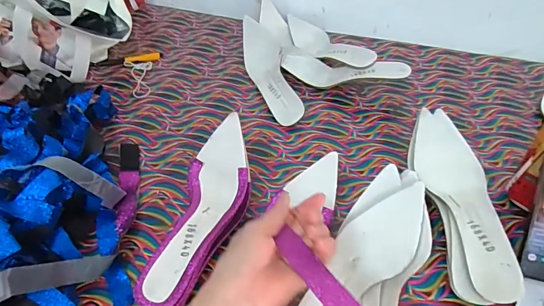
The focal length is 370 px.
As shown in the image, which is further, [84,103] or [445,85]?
[445,85]

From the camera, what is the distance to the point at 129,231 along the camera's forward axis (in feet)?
1.585

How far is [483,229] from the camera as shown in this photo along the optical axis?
446 millimetres

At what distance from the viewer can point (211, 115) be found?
654 millimetres

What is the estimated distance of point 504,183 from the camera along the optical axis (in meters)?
0.547

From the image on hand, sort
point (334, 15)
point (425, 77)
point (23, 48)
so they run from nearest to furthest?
point (23, 48), point (425, 77), point (334, 15)

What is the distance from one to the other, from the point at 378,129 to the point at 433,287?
277 millimetres

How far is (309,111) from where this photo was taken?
66.1 cm

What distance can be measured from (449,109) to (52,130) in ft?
2.164

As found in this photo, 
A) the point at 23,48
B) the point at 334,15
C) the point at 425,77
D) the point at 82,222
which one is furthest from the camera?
the point at 334,15

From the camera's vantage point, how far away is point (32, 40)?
686mm

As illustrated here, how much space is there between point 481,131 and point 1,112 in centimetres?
74.8

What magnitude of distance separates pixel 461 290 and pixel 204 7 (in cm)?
81.1

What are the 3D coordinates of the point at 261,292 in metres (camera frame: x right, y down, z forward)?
(-0.008, 0.110, 0.292)

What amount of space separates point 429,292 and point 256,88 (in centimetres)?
44.7

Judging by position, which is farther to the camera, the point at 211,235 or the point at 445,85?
the point at 445,85

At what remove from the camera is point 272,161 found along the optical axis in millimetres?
576

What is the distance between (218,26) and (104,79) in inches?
11.38

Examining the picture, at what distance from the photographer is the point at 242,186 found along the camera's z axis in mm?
481

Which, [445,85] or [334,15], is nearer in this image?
[445,85]

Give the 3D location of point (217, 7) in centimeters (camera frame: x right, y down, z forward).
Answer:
(-13.4, -35.5, 90.4)

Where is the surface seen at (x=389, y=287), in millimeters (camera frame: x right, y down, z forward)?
(132, 151, 413)

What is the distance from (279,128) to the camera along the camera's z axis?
0.632 m
